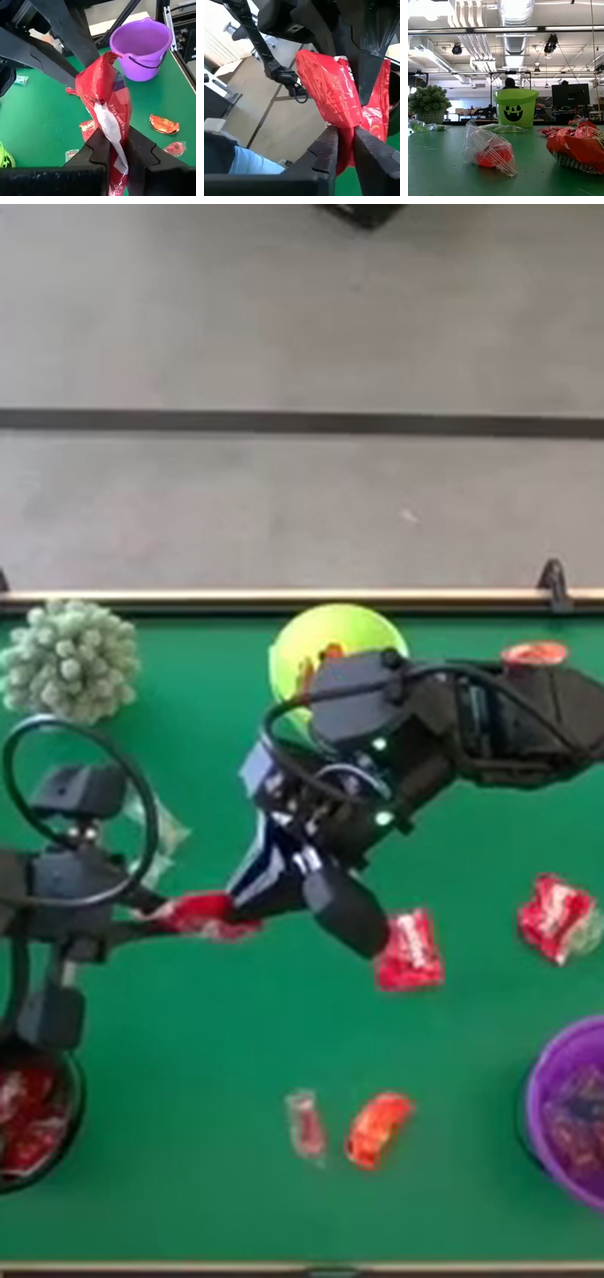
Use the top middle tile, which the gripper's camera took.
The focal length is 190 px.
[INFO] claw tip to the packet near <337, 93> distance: 2.7 cm.
